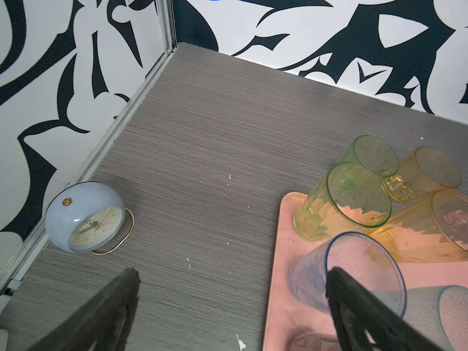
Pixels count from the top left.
1. Compute the distance between the fingertips and the pale blue alarm clock at (89, 219). Measure in mm. Leave out the unit.
244
